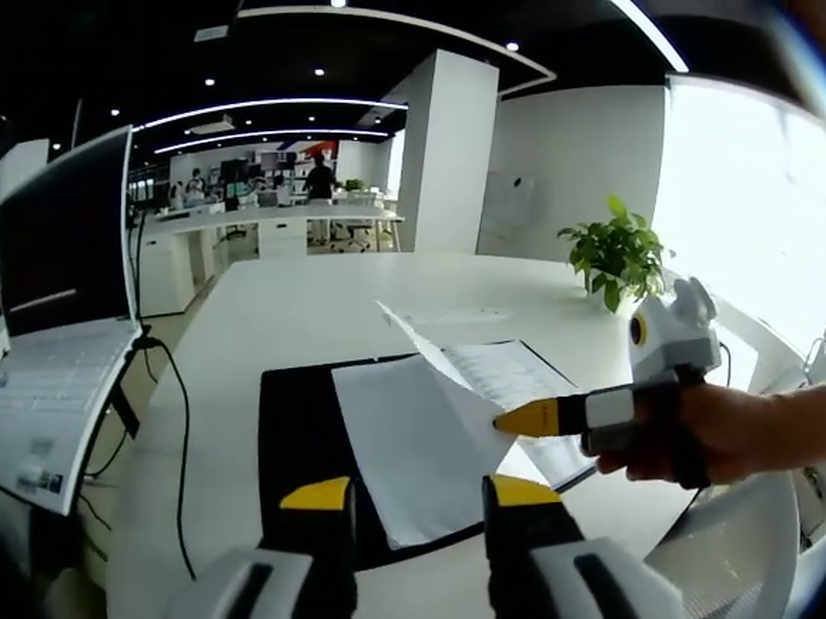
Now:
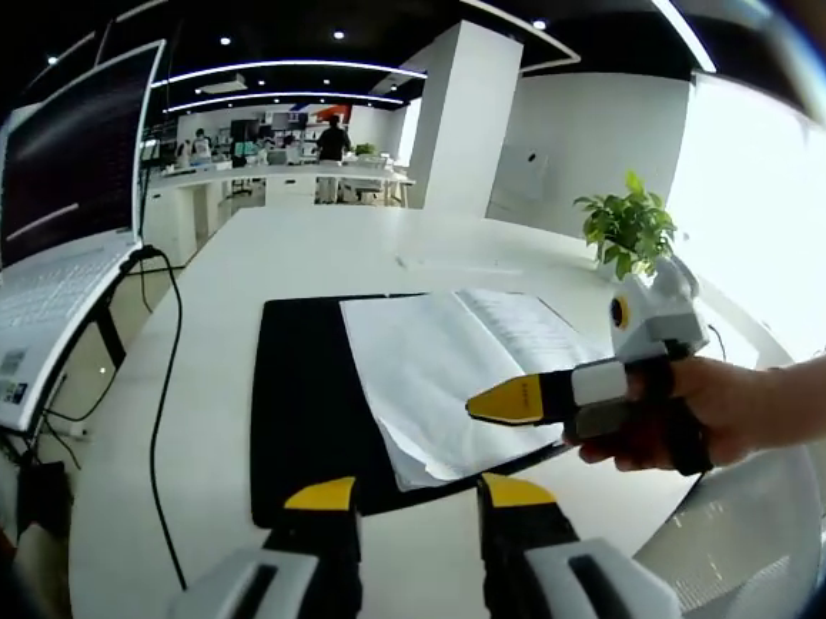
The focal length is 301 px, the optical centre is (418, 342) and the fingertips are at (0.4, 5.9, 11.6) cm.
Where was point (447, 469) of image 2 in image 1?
[436, 528]
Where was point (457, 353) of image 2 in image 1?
[444, 417]
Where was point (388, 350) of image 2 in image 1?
[378, 421]
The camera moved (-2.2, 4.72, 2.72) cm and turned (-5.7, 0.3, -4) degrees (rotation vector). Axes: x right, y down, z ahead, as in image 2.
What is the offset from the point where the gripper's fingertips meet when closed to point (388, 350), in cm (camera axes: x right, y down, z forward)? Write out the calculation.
In image 1: (378, 421)
Lens distortion: small
With the camera's turn undone = (378, 421) rotated by (5.7, -0.3, 4) degrees = (373, 387)
Disparity in y = 387 - 350 = 37 px
Pixels from centre = 387 - 342 = 45 px
Depth = (focal length * move down - pixels from centre * move ahead) / disparity = (301 * 4.72 - 45 * 2.72) / 37 = (1420.72 - 122.4) / 37 = 1298.32 / 37 = 35.1 cm
Right of the camera = (x - centre x) * depth / focal length = (388 - 418) * 35.1 / 301 = -3.5 cm
Down from the camera = (y - centre y) * depth / focal length = (350 - 342) * 35.1 / 301 = 0.9 cm
From the fingertips = (right, down, depth) - fingertips = (-3.5, 0.9, 35.1) - (0.4, 5.9, 11.6) = (-3.9, -5.0, 23.5) cm
If I closed now, would that point be between the fingertips? no
